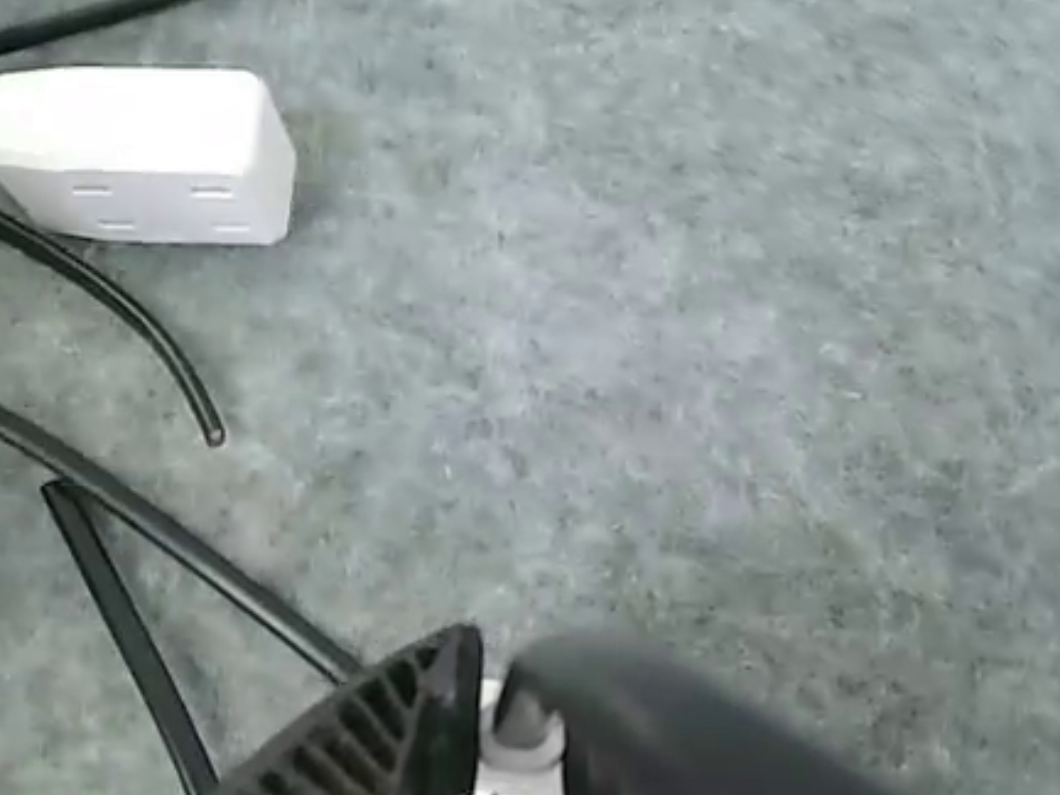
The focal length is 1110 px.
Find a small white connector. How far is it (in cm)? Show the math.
Position in the image: (141, 155)
Edge pixels: (125, 240), (129, 68)
Size in the image = sqrt((129 - 125)^2 + (240 - 68)^2) = 172 px
Physical size: about 3.3 cm
Depth = focal length * physical size / size in the image = 1110 * 3.3 / 172 = 21.3 cm
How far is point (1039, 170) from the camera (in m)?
0.243
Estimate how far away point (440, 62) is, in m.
0.242
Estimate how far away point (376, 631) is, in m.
0.201
